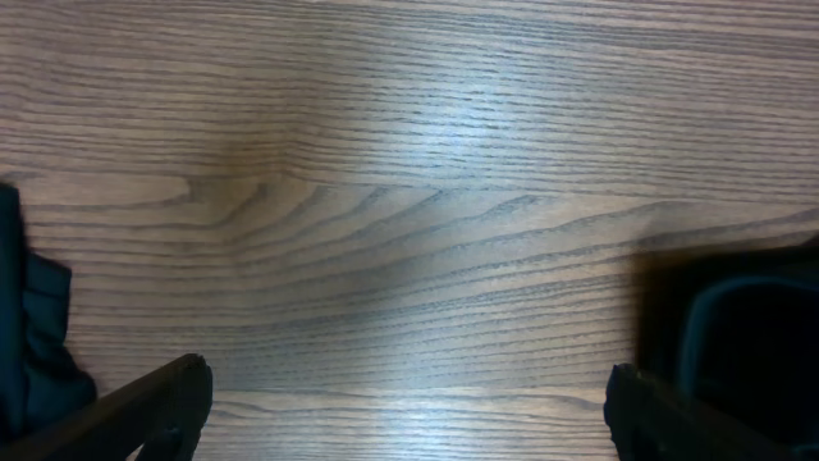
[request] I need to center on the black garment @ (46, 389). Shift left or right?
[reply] Left.
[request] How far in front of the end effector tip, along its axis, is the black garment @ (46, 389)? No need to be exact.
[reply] 3 inches.
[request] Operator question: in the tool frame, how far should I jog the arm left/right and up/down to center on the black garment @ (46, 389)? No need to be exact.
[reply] 8 inches left / 4 inches down.
